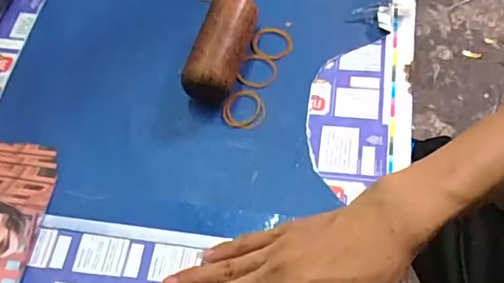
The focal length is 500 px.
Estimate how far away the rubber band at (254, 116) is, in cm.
42.8
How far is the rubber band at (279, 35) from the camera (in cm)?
45.8
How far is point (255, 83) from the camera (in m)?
0.443
